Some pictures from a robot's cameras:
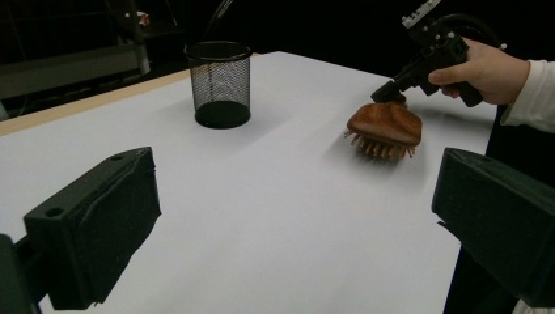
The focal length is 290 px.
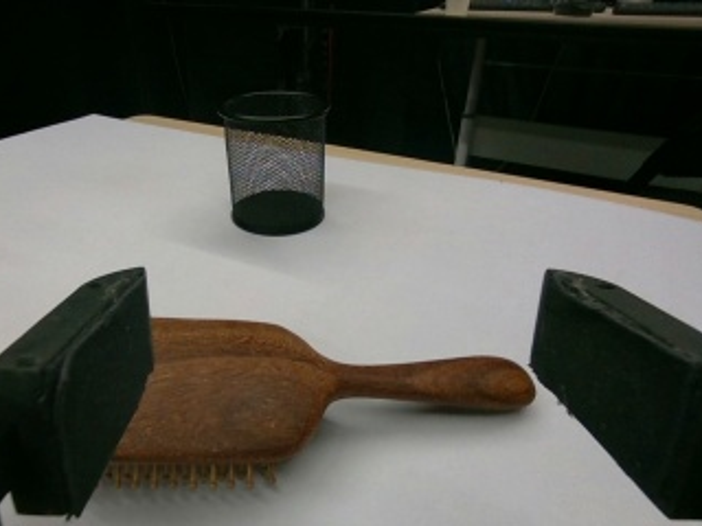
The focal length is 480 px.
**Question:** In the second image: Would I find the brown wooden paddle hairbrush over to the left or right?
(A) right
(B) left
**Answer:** (B) left

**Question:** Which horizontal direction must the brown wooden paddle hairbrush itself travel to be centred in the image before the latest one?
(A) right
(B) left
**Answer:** (B) left

